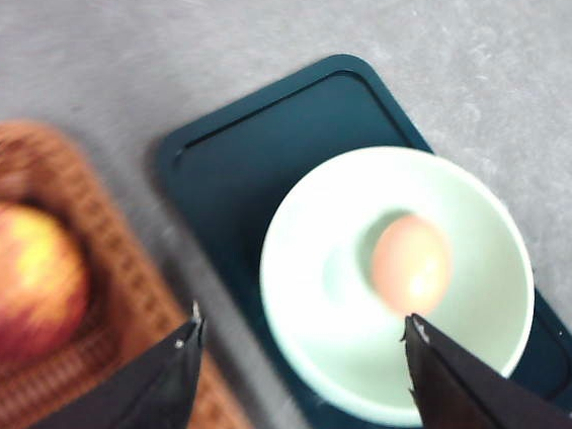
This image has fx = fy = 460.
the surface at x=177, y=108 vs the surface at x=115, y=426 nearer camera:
the surface at x=115, y=426
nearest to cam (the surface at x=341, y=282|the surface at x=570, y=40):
the surface at x=341, y=282
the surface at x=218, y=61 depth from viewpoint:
32.7 cm
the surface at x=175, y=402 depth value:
10.4 cm
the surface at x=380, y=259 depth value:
26.1 cm
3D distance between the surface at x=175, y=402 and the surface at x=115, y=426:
2.6 cm
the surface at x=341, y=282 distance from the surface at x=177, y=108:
15.8 cm
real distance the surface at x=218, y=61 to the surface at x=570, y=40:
27.9 cm
